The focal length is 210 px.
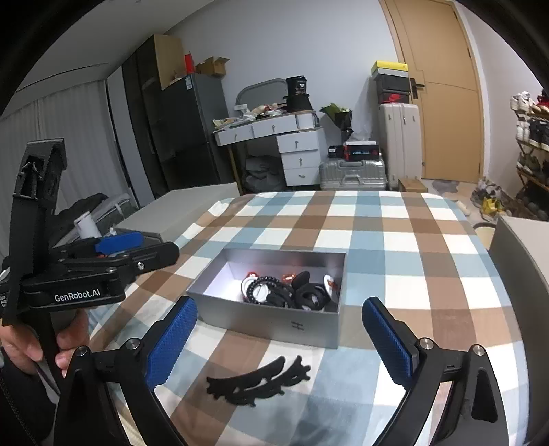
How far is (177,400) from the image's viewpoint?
165mm

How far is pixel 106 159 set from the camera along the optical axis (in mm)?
2178

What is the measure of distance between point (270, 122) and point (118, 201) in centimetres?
144.0

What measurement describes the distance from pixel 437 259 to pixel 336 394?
0.263 metres

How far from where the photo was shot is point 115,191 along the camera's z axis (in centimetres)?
243.0

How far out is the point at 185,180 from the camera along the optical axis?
85.62 inches

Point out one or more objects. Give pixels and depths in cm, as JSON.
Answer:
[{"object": "checked worktop", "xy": [394, 240], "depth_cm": 34.7}, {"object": "grey box", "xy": [274, 319], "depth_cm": 20.4}]

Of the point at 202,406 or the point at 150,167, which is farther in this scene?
the point at 150,167

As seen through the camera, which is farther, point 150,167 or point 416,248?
point 150,167

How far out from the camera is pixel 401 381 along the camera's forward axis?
0.188ft

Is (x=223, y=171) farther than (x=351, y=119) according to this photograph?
Yes

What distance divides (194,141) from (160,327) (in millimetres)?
2195

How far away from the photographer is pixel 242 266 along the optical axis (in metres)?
0.318

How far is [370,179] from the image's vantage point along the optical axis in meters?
1.313

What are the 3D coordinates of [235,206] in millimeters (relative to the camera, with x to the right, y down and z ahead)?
(-140, -101, 641)

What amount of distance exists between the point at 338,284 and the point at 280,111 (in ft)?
5.718

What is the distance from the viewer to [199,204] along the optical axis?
0.592 m

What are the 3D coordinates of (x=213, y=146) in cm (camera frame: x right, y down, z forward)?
(-66.0, -90.7, 187.0)
